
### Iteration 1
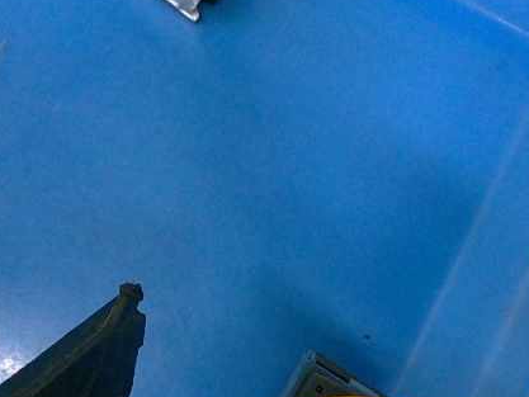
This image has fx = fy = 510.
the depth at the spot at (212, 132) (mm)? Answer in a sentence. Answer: Looking through the camera, the spot at (212, 132) is about 173 mm away.
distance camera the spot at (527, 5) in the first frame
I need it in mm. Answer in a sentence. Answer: The camera sees the spot at (527, 5) in the first frame at a depth of 173 mm.

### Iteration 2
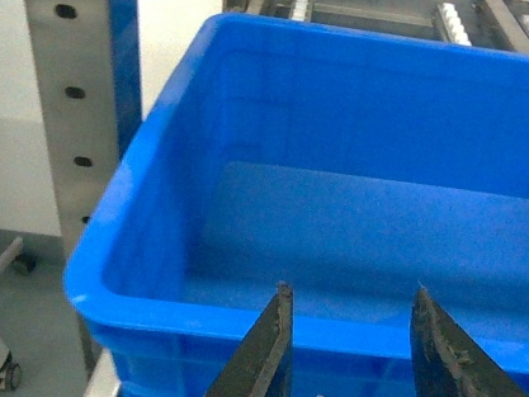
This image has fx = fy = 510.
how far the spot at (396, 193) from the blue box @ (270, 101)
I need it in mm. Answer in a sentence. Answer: The straight-line distance between the spot at (396, 193) and the blue box @ (270, 101) is 158 mm.
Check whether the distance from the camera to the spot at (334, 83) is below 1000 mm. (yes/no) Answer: yes
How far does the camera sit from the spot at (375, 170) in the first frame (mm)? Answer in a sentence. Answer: The distance from the camera to the spot at (375, 170) in the first frame is 169 mm.
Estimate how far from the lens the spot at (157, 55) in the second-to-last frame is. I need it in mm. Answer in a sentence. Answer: From where the picture was taken, the spot at (157, 55) in the second-to-last frame is about 182 mm away.

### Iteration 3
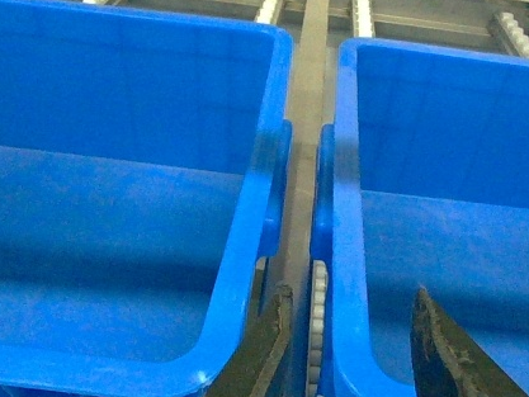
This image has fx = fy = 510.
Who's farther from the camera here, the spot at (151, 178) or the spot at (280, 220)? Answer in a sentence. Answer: As for the spot at (151, 178) and the spot at (280, 220), the farther away is the spot at (151, 178).
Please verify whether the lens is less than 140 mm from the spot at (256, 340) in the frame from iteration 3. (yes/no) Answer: yes

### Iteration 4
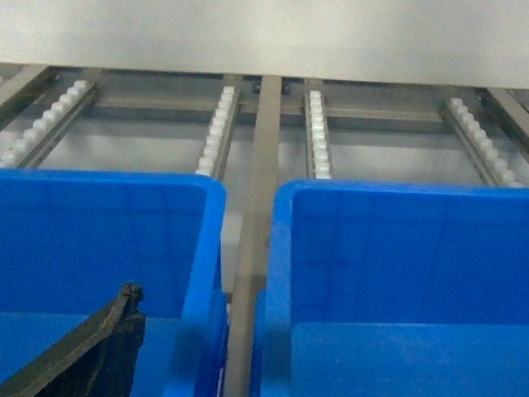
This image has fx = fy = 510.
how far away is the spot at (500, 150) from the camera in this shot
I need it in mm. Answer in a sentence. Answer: The spot at (500, 150) is at a depth of 945 mm.
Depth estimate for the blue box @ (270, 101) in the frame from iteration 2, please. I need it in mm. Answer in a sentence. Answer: The blue box @ (270, 101) in the frame from iteration 2 is at a depth of 486 mm.
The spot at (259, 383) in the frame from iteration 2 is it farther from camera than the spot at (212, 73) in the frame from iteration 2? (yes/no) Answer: no
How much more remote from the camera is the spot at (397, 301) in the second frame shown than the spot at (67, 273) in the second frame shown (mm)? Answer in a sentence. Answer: From the camera, the spot at (397, 301) in the second frame shown is more distant than the spot at (67, 273) in the second frame shown by 208 mm.
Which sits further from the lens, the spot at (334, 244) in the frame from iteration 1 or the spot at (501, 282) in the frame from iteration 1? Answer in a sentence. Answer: For the spot at (501, 282) in the frame from iteration 1 versus the spot at (334, 244) in the frame from iteration 1, the deeper object is the spot at (334, 244) in the frame from iteration 1.
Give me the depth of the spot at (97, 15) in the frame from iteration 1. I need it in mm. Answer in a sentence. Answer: The distance between the lens and the spot at (97, 15) in the frame from iteration 1 is 187 mm.
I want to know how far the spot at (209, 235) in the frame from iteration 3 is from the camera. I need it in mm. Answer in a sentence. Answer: The distance from the camera to the spot at (209, 235) in the frame from iteration 3 comes out to 463 mm.
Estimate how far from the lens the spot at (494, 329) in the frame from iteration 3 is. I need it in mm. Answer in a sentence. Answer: The depth of the spot at (494, 329) in the frame from iteration 3 is 411 mm.
